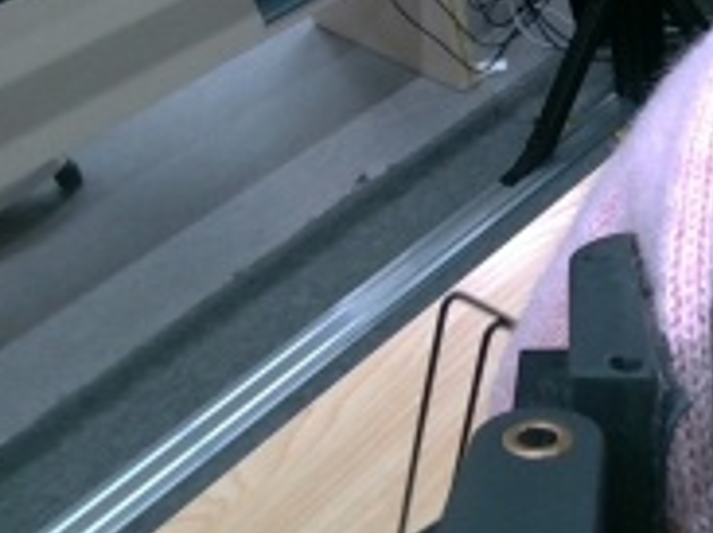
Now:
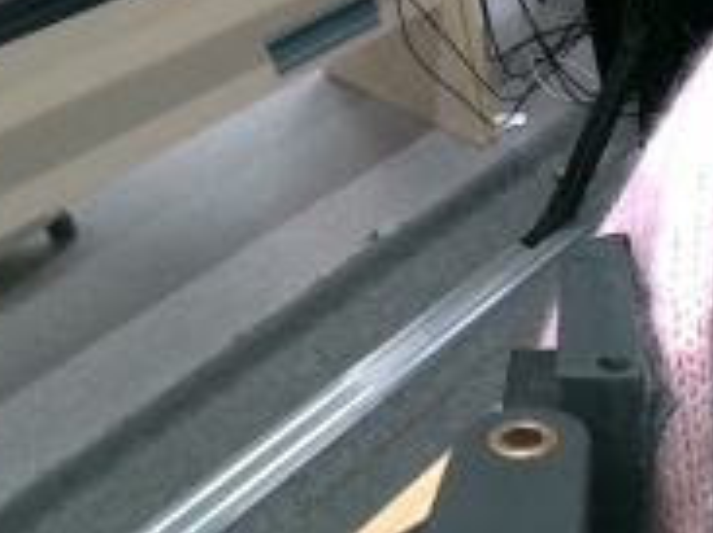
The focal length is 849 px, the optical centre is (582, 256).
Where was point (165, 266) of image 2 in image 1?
[167, 210]
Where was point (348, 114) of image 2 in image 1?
[337, 63]
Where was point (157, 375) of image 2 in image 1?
[163, 309]
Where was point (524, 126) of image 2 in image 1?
[505, 71]
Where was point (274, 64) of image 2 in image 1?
[262, 15]
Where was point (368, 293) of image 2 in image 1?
[357, 231]
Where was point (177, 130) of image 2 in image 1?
[172, 79]
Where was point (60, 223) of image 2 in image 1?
[67, 172]
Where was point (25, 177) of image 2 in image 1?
[32, 124]
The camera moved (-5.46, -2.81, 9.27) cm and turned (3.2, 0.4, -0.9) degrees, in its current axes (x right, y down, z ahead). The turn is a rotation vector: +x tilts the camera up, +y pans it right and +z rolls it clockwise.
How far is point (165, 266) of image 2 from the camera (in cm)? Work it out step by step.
Match in image 1: (167, 210)
Lens distortion: small
Corrected for the turn = (167, 210) rotated by (-3.2, -0.4, 0.9) degrees = (161, 251)
Parallax in y = 251 − 266 = -15 px
Pixels from centre = 251 − 256 = -5 px
Depth = (focal length × move down − pixels from centre × move ahead) ÷ parallax = (849 × (-2.81) − (-5) × 9.27) ÷ (-15) = (-2385.69 − (-46.35)) ÷ (-15) = -2339.34 ÷ (-15) = 156.0 cm
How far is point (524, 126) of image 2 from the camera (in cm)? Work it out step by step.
Match in image 1: (505, 71)
Lens distortion: small
Corrected for the turn = (505, 71) rotated by (-3.2, -0.4, 0.9) degrees = (502, 119)
Parallax in x = 502 − 524 = -22 px
Pixels from centre = 502 − 582 = -80 px
Depth = (focal length × move right − pixels from centre × move ahead) ÷ parallax = (849 × (-5.46) − (-80) × 9.27) ÷ (-22) = (-4635.54 − (-741.6)) ÷ (-22) = -3893.94 ÷ (-22) = 177.0 cm
